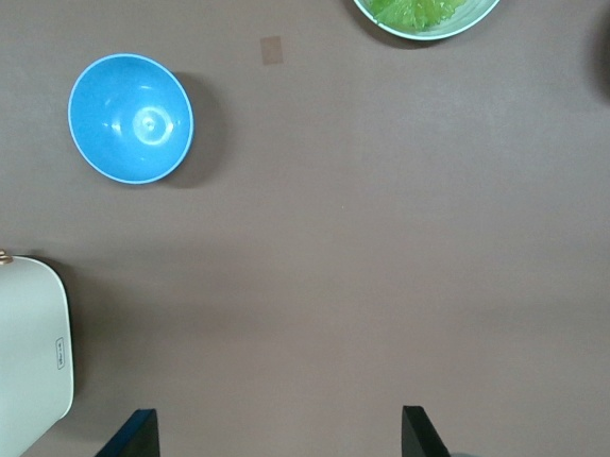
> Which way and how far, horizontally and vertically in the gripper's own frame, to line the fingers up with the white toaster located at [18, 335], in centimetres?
30.5 centimetres left, then 4.4 centimetres down.
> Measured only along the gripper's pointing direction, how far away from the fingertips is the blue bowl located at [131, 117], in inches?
12.9 inches.
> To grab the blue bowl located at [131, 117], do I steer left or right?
Left.
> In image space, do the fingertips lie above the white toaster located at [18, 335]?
No.
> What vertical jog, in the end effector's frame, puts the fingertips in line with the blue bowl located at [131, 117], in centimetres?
19.9 centimetres up.
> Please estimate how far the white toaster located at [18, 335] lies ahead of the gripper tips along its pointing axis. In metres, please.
0.276 metres.
